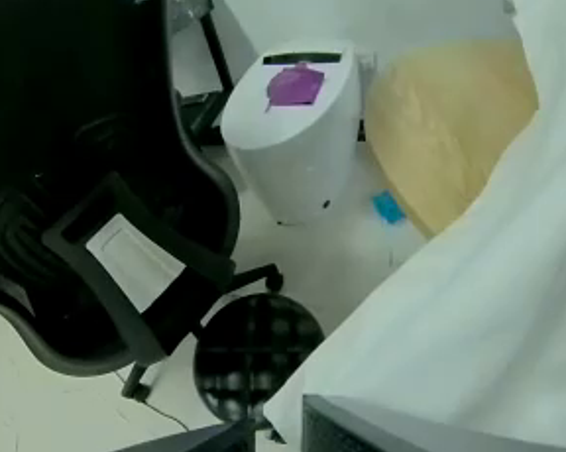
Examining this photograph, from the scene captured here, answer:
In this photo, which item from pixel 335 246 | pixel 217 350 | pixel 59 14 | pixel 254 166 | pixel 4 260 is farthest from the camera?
pixel 335 246

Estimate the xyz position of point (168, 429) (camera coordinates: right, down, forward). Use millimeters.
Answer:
(-350, 612, 741)

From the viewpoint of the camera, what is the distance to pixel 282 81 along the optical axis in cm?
91.0

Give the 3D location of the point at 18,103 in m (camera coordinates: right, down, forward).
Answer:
(-0.271, -0.135, 0.238)

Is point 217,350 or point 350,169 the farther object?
point 350,169

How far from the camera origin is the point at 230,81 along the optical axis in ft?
4.41

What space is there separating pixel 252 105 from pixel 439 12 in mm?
781

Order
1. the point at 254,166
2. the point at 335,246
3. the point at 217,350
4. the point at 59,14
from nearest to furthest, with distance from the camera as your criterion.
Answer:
the point at 59,14, the point at 217,350, the point at 254,166, the point at 335,246

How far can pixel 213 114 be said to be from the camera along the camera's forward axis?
1228mm

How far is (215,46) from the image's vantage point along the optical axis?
3.934 ft

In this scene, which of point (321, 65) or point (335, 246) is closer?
point (321, 65)

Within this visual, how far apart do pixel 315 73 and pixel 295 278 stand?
69.2cm

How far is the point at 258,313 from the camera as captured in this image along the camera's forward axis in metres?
0.72

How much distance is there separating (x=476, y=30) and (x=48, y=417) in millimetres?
2171

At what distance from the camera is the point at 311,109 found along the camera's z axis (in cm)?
84.3

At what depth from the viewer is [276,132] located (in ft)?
2.69

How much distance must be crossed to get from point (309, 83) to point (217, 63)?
60.0cm

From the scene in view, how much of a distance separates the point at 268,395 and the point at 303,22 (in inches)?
50.78

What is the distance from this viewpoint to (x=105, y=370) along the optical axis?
1.429 ft

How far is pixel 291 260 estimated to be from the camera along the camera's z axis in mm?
1093

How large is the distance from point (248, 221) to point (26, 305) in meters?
0.95

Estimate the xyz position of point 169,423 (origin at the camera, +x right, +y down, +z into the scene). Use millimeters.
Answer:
(-347, 598, 754)

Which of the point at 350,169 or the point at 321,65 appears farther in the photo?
the point at 350,169
